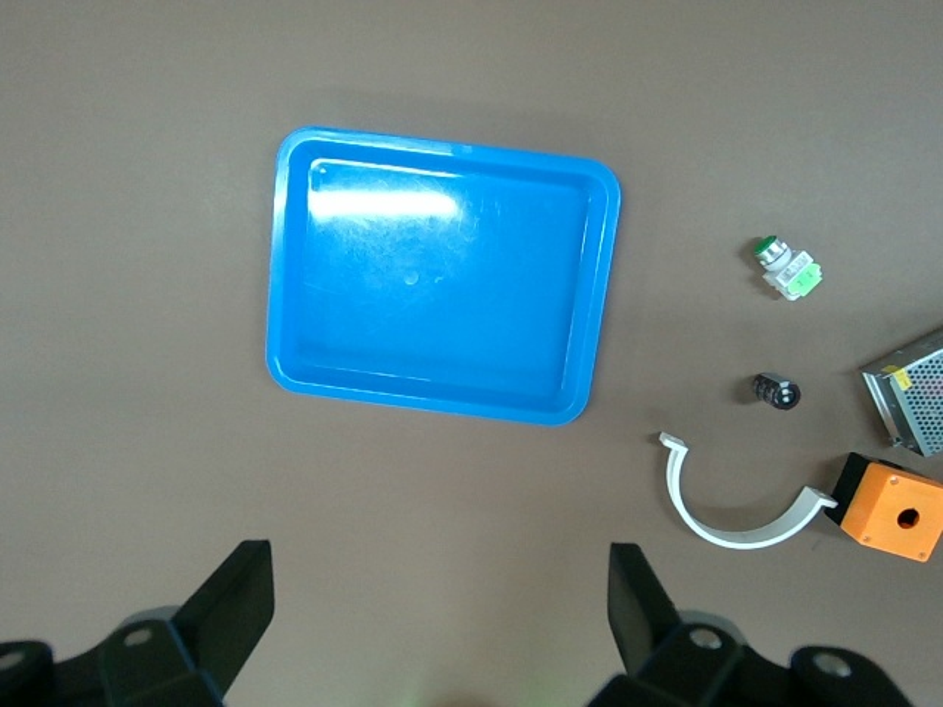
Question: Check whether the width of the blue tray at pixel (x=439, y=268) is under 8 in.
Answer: no

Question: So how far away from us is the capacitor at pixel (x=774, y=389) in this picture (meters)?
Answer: 0.557 m

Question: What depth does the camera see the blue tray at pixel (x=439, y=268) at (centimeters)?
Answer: 58.7 cm

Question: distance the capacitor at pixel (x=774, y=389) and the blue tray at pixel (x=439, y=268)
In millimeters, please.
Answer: 353 mm

